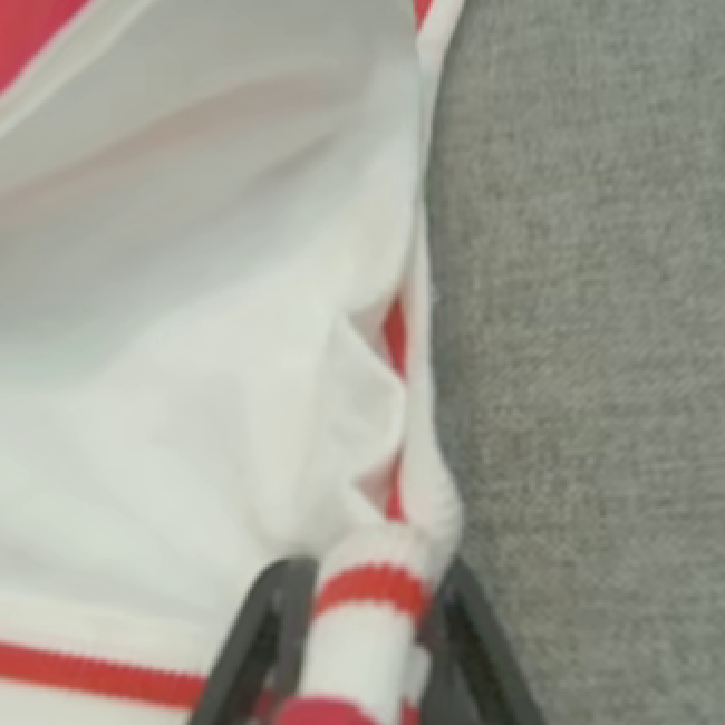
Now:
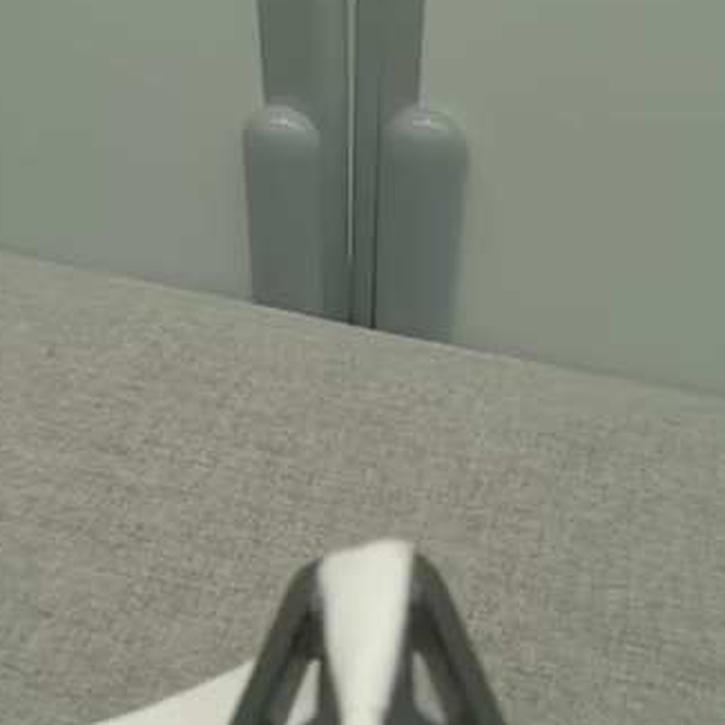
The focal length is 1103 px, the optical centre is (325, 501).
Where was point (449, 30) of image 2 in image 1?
out of view
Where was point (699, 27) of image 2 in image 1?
out of view
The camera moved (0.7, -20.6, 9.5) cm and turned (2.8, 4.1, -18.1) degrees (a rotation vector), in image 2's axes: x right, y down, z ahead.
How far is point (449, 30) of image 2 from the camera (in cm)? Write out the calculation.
Same point in image 1: out of view, so can't triangulate
Depth by eye: about 46.3 cm
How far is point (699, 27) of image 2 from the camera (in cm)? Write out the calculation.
Same point in image 1: out of view, so can't triangulate
Depth by eye: about 43.3 cm
